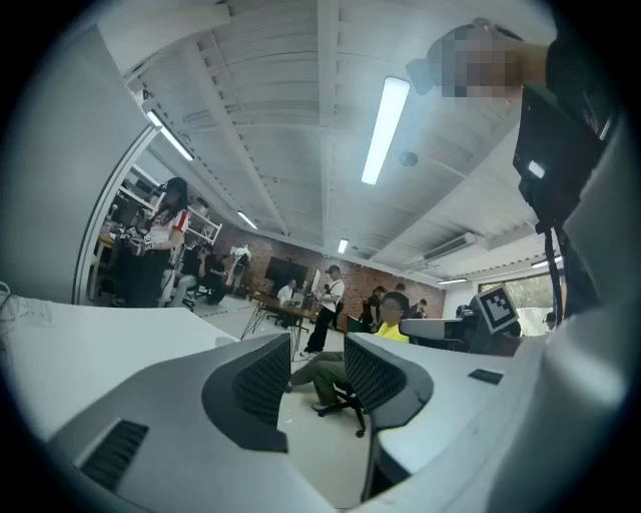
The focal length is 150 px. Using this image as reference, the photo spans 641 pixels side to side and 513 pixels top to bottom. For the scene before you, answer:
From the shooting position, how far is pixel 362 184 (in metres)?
2.25

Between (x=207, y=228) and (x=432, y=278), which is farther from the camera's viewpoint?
(x=432, y=278)

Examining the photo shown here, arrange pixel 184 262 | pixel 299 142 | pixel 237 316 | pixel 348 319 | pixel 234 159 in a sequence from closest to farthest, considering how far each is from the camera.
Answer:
pixel 299 142
pixel 184 262
pixel 234 159
pixel 237 316
pixel 348 319

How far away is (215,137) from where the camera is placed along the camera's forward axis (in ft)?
6.23

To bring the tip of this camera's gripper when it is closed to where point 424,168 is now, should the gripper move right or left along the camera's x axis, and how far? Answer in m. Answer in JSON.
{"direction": "right", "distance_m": 1.337}

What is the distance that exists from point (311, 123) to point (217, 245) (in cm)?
544.6

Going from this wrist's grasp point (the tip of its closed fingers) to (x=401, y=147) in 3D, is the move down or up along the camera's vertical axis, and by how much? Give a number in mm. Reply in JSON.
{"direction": "up", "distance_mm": 1334}

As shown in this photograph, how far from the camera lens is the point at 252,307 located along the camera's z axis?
4.06 metres

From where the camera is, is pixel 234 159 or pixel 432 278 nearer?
pixel 234 159

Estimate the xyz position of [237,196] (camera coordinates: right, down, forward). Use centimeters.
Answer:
(-234.8, -173.2, 390.6)

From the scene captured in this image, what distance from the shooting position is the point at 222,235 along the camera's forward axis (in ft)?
17.24

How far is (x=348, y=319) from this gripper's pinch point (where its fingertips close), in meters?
5.02

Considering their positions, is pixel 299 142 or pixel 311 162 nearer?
pixel 299 142

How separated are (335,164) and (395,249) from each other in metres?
3.08

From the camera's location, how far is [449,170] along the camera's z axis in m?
1.39

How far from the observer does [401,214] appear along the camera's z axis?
2605 millimetres

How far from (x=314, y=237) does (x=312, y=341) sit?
10.746 feet

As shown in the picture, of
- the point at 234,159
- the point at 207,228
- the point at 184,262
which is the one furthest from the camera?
the point at 207,228

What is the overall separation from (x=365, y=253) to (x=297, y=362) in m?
4.00

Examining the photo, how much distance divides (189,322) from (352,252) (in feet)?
16.39

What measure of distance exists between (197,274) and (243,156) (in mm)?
2133

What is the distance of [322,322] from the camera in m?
2.55

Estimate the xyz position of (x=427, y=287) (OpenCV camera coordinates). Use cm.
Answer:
(401.6, 113.6, 486.2)

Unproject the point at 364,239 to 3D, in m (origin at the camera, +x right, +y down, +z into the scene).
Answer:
(1.291, -0.477, 4.213)

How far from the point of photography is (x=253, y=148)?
206.4cm

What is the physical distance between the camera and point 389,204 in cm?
247.8

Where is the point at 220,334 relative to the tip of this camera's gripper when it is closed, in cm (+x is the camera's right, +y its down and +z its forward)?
(-51.1, 34.5, 53.5)
